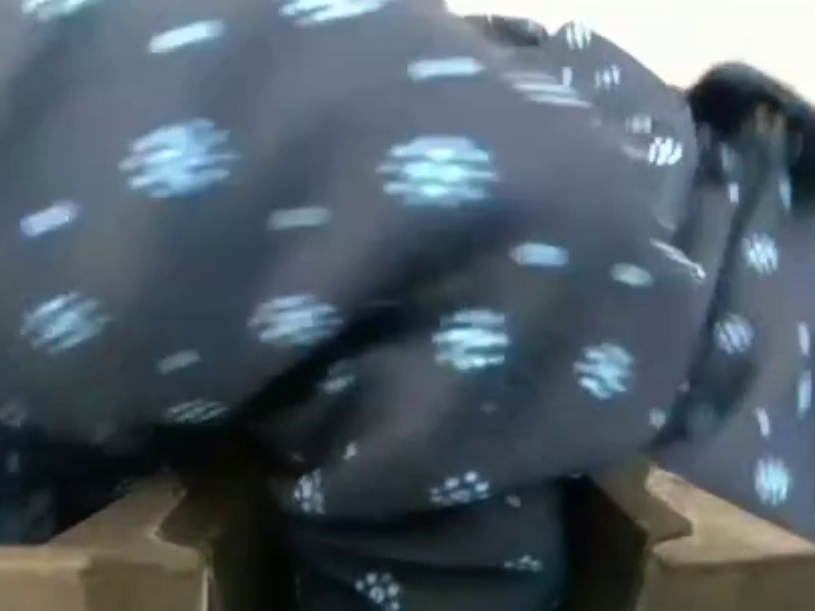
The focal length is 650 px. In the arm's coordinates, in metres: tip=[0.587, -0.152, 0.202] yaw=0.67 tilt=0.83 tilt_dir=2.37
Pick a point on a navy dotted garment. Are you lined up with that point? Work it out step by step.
Navy dotted garment: at (134, 190)
Spot straight below the gripper: (380, 416)
Error right in the image ≈ -0.022 m
Error up in the image ≈ 0.008 m
Image right, in the arm's axes = (cos(yaw), sin(yaw)) = (cos(0.67), sin(0.67)) = (0.784, 0.621)
Image up, in the arm's axes = (-sin(yaw), cos(yaw)) = (-0.621, 0.784)
Move = error right · image right + error up · image up = -0.022 · (0.784, 0.621) + 0.008 · (-0.621, 0.784) = (-0.022, -0.007) m
Goal = tip + move = (0.587, -0.152) + (-0.022, -0.007) = (0.565, -0.159) m
Distance to move = √((-0.022)² + (-0.007)²) = 0.023 m
Lined up (within 0.02 m)? 0.023 ≥ 0.02, so no
